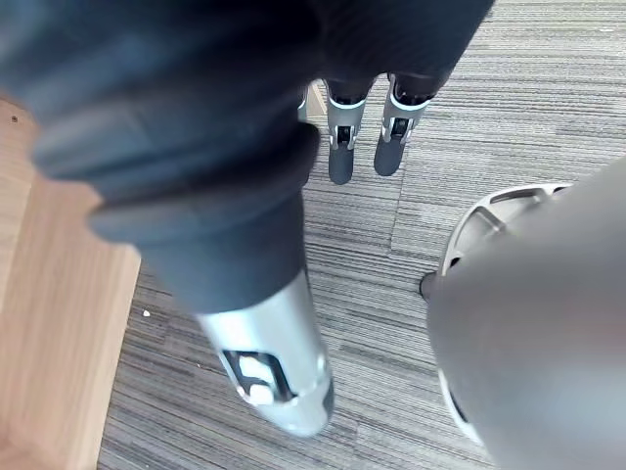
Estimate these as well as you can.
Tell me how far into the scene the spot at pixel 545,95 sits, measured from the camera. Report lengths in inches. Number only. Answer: 20.5
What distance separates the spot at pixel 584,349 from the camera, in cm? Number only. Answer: 9.5
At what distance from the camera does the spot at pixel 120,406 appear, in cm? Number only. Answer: 71.6
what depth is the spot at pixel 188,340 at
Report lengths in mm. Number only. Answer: 681
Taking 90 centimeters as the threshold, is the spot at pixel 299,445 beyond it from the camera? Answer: nope
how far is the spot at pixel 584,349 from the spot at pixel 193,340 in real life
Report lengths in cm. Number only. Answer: 69.9
